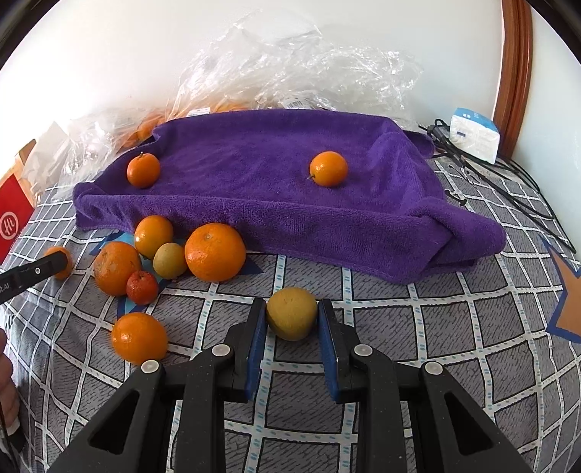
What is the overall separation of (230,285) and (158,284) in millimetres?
56

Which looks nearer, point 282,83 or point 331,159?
point 331,159

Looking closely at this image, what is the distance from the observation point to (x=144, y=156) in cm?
21.8

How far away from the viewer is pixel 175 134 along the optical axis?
0.308 m

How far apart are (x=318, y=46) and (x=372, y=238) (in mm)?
380

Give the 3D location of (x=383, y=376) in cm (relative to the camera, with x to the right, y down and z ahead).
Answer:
(2.9, 4.4, 6.1)

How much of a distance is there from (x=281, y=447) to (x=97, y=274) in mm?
157

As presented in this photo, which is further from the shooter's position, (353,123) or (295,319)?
(353,123)

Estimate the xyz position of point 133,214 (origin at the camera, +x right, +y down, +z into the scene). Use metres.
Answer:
(-0.133, -0.020, 0.167)

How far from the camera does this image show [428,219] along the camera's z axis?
0.121 m

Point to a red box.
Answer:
(7, 222)

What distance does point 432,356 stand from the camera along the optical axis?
10.1cm

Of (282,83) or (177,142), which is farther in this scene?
(282,83)

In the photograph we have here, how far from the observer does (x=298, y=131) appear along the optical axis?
28.9cm

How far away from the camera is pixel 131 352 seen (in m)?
0.093

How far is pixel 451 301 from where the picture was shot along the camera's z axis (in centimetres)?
12.1

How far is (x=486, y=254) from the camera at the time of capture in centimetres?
11.5

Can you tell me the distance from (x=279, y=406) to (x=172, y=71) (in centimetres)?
57.7
